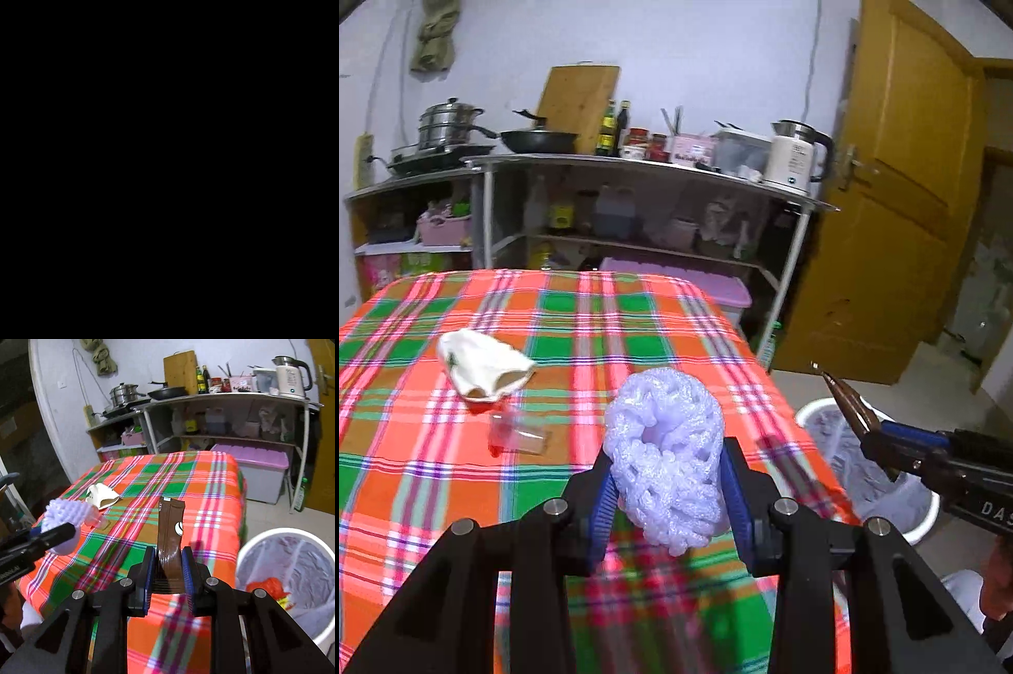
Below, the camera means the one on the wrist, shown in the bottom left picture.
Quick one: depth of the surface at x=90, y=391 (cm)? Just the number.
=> 113.5
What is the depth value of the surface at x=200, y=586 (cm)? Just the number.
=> 7.2
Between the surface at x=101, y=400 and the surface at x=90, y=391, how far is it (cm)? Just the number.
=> 18.7
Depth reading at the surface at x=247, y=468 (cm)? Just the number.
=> 86.0
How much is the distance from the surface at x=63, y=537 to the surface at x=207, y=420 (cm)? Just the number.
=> 120.3
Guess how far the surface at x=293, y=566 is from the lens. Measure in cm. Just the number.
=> 26.2
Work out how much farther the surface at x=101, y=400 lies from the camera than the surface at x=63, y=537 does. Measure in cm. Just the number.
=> 116.0
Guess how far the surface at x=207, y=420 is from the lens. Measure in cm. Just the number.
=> 104.5
